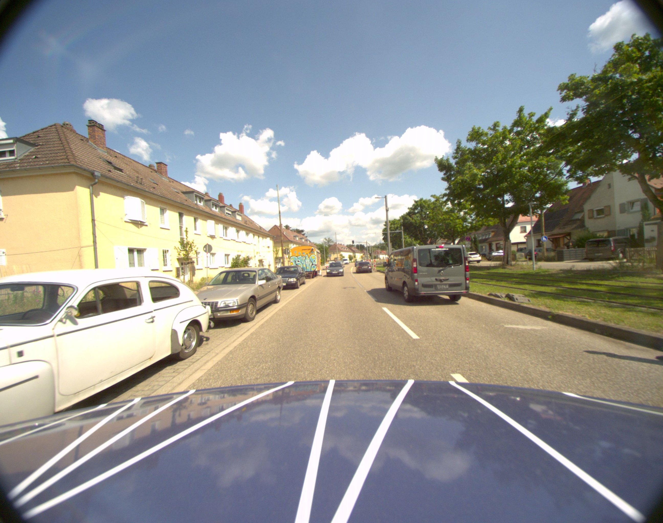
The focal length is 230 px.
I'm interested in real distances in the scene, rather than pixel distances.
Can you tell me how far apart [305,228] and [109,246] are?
68817 mm

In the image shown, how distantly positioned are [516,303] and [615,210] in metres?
30.2

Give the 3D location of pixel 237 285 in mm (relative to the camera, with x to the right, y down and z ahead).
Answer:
(-3545, 796, 8647)

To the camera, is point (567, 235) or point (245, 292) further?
point (567, 235)

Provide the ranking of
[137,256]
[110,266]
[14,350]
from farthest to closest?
[137,256] > [110,266] > [14,350]

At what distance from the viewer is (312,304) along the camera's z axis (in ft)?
30.5

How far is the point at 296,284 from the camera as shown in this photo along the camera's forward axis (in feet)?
43.8

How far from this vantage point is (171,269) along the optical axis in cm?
1624

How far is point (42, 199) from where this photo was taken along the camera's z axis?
1076 centimetres

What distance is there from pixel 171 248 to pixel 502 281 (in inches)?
840

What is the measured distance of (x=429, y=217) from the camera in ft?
116

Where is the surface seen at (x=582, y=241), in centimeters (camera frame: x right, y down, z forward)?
(2629, -232, 2448)

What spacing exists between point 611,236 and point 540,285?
23.8 metres

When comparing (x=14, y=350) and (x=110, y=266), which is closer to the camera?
(x=14, y=350)

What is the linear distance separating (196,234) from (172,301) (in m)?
17.6

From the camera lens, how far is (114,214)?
12.4m

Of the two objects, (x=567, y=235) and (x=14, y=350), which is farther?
(x=567, y=235)

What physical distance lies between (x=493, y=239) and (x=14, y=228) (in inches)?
2258

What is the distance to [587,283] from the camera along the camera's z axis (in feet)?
35.3

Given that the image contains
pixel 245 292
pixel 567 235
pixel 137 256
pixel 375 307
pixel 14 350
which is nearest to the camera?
pixel 14 350

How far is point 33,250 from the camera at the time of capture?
10.8 metres

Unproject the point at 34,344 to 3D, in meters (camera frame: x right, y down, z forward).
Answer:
(-2.58, 0.69, 2.01)

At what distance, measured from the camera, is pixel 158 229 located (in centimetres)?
1532
